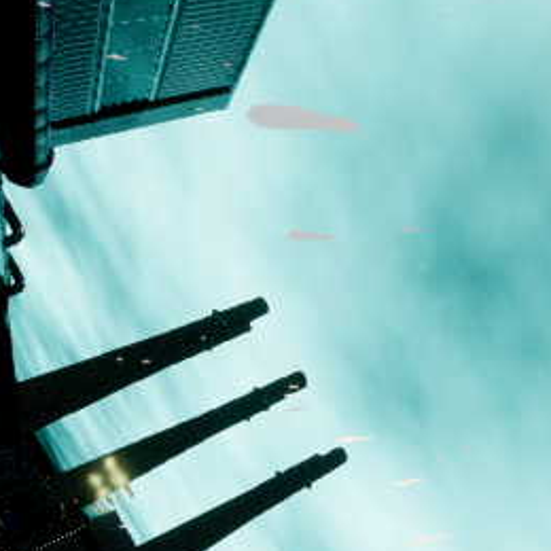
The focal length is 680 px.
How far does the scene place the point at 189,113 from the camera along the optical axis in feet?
76.2

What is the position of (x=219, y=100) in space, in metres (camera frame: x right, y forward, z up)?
(-1.25, 23.26, 4.90)

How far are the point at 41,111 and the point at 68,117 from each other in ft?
10.9

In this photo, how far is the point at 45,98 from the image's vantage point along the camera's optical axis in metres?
17.5

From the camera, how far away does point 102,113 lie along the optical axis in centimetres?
2151

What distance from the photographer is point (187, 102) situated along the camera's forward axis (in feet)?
74.0

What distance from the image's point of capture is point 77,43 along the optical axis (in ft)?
60.3

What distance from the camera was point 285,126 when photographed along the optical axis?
894 mm

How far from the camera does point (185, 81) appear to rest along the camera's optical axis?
21891 millimetres

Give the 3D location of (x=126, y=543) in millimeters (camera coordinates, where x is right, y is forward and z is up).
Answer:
(-12261, 58699, -23225)

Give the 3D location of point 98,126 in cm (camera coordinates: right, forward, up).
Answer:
(-438, 2170, 367)

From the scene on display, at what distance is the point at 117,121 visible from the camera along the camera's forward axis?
863 inches

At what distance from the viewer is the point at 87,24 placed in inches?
706
